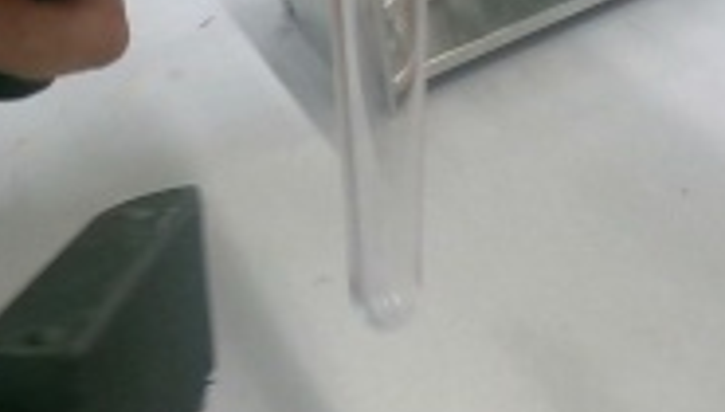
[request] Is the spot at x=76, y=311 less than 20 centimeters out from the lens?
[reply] Yes
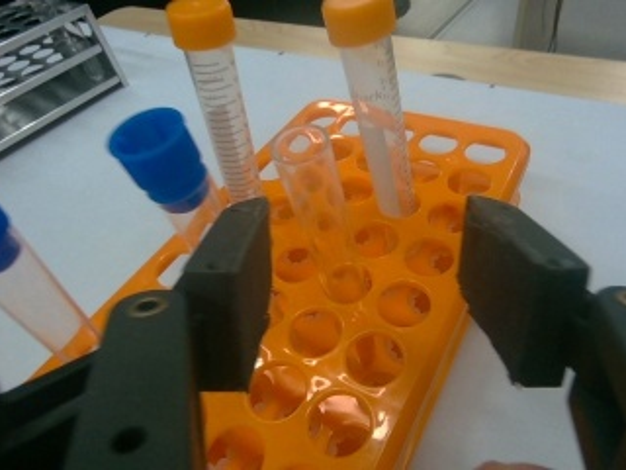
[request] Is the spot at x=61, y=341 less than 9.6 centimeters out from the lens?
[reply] No
